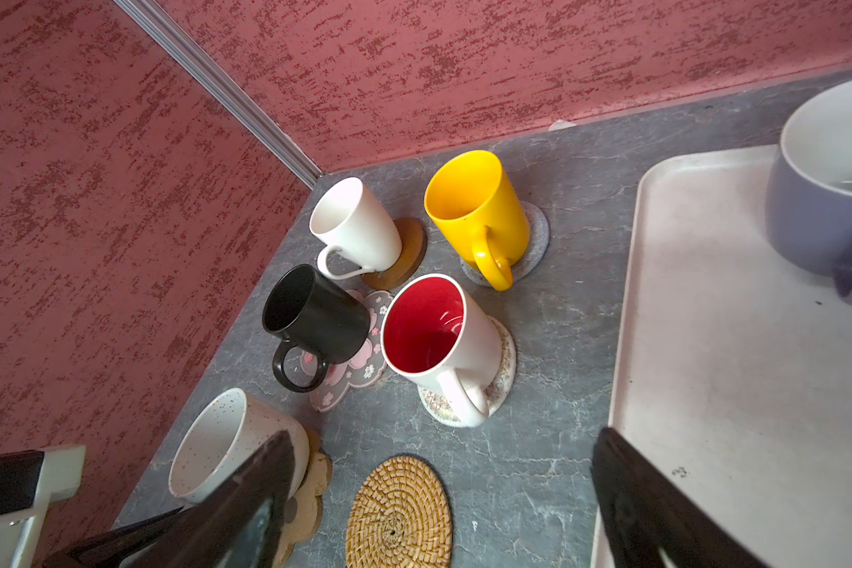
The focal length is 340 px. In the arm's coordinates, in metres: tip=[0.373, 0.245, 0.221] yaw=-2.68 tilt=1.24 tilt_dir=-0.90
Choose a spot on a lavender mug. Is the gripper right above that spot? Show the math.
Lavender mug: pixel (816, 228)
Spot straight below the gripper: (590, 518)
Error right in the picture ~ 0.178 m
Error up in the picture ~ 0.118 m
Picture right, in the arm's axes = (cos(yaw), sin(yaw)) = (cos(-2.68), sin(-2.68)) = (-0.895, -0.445)
Picture up, in the arm's axes = (-sin(yaw), cos(yaw)) = (0.445, -0.895)
Move = error right * picture right + error up * picture up = 0.178 * (-0.895, -0.445) + 0.118 * (0.445, -0.895) = (-0.107, -0.185) m
Target = tip + move = (0.373, 0.245) + (-0.107, -0.185) = (0.266, 0.060) m
Distance to move = sqrt((-0.107)**2 + (-0.185)**2) = 0.214 m
Lined up (within 0.02 m)? 0.214 >= 0.02, so no
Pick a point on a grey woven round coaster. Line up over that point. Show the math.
Grey woven round coaster: pixel (536, 233)
Spot straight below the gripper: (590, 518)
Error right in the picture ~ 0.016 m, ignoring height (the point only appears left of the landing spot because of the viewpoint)
Error up in the picture ~ 0.236 m
Picture right, in the arm's axes = (cos(yaw), sin(yaw)) = (cos(-2.68), sin(-2.68)) = (-0.895, -0.445)
Picture up, in the arm's axes = (-sin(yaw), cos(yaw)) = (0.445, -0.895)
Move = error right * picture right + error up * picture up = 0.016 * (-0.895, -0.445) + 0.236 * (0.445, -0.895) = (0.091, -0.218) m
Target = tip + move = (0.373, 0.245) + (0.091, -0.218) = (0.464, 0.027) m
Distance to move = sqrt(0.091**2 + (-0.218)**2) = 0.236 m
Lined up already (within 0.02 m)? 0.236 >= 0.02, so no
